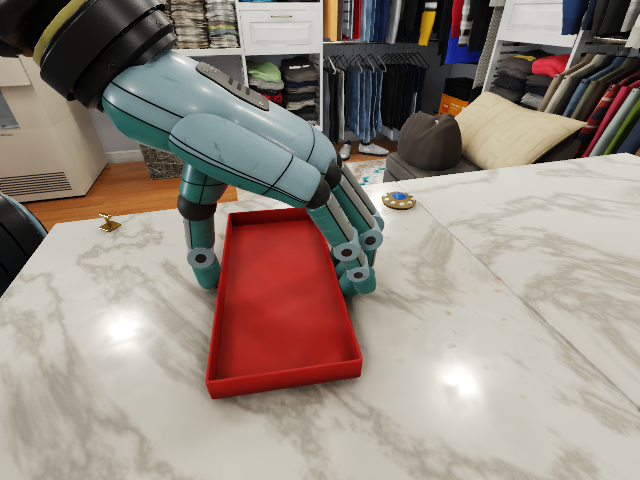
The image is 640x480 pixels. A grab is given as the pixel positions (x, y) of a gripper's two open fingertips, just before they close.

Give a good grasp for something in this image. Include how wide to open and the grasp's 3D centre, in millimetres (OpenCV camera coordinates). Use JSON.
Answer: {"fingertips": [[93, 229], [125, 220]], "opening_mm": 31, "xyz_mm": [-227, -16, 347]}

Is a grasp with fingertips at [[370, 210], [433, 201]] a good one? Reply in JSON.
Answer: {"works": false, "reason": "slips"}

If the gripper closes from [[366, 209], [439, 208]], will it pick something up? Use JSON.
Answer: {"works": false, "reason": "slips"}

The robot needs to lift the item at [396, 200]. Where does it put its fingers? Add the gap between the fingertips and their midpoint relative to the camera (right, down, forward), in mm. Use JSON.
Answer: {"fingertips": [[387, 189], [406, 215]], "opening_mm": 67, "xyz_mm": [92, -47, 391]}

